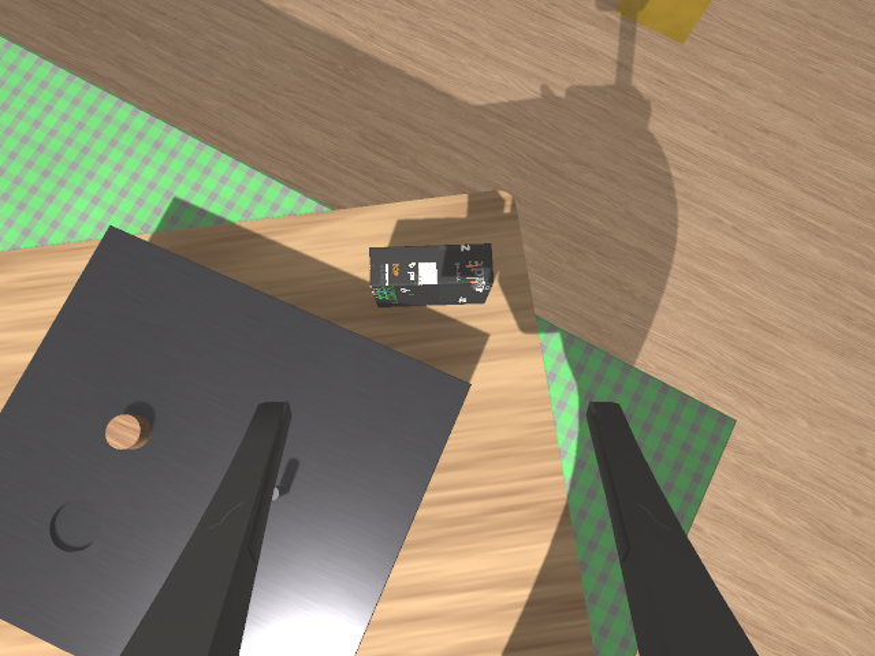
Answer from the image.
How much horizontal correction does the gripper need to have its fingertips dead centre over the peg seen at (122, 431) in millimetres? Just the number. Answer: 153
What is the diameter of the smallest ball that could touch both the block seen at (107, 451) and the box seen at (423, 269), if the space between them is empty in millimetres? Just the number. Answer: 27
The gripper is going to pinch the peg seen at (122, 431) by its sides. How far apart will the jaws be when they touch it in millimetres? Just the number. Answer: 17
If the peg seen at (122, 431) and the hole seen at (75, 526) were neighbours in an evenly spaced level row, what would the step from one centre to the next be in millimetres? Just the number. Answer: 52
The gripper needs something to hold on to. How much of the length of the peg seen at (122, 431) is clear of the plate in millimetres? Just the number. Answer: 11
